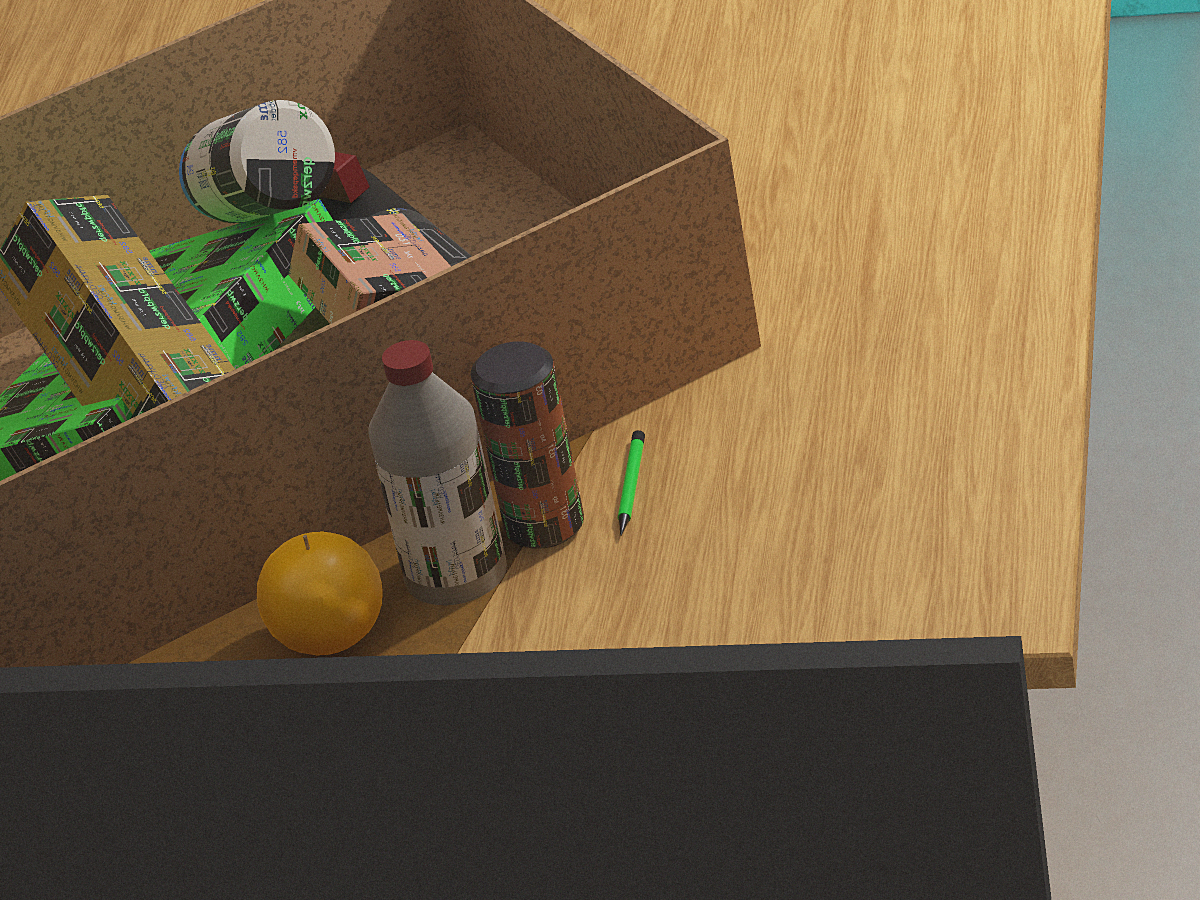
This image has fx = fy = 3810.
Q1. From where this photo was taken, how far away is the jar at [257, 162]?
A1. About 2.53 meters.

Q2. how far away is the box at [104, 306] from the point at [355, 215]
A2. About 0.26 meters.

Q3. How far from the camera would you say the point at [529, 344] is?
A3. About 2.42 meters.

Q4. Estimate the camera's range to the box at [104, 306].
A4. About 2.45 meters.

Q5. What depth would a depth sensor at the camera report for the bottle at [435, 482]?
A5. About 2.38 meters.

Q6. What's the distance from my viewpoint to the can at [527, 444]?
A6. About 2.41 meters.

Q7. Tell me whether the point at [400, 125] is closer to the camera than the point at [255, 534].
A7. No.

